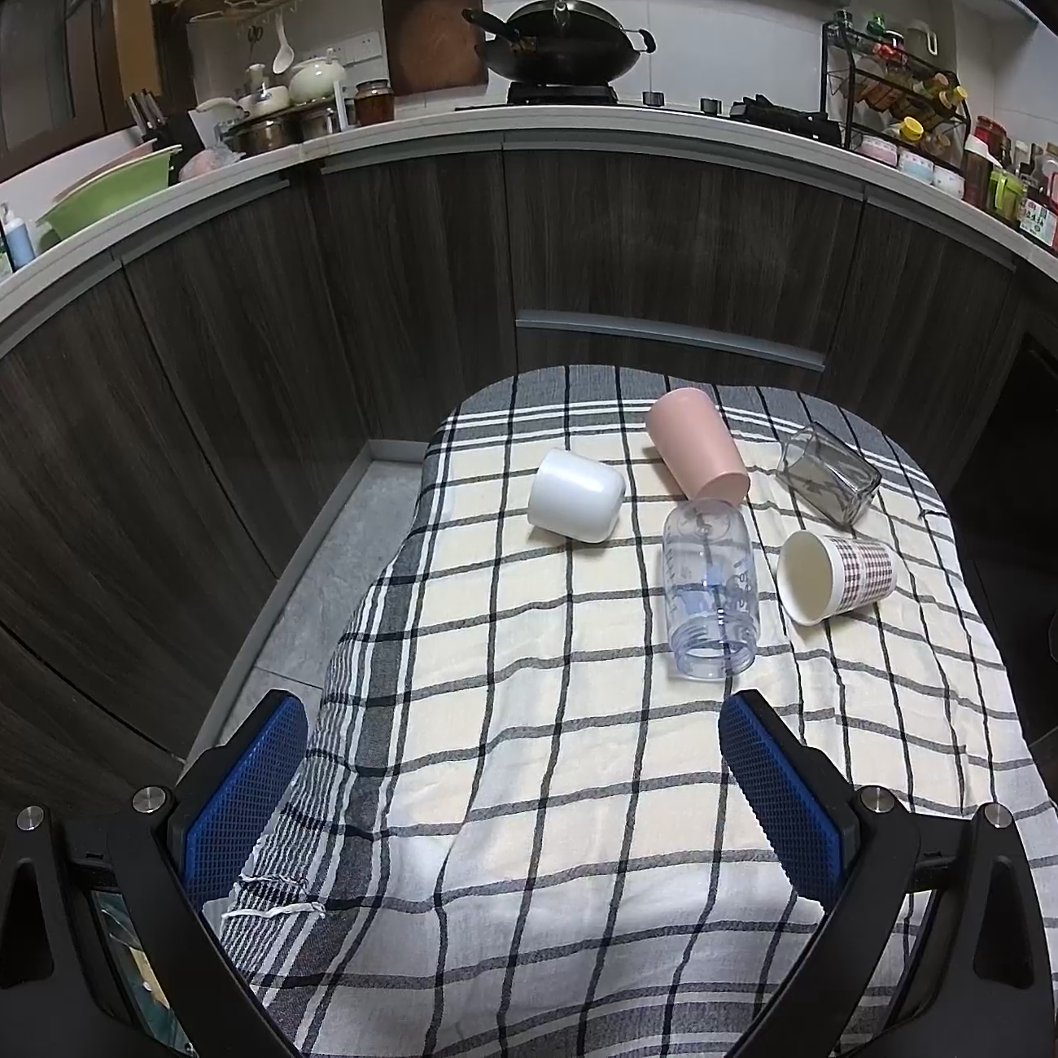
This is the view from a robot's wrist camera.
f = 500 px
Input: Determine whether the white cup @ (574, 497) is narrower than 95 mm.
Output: Yes.
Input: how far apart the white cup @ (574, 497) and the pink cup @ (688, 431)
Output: I get 132 mm.
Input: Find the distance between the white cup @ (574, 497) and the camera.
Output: That's 371 mm.
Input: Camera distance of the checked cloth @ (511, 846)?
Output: Its depth is about 258 mm.
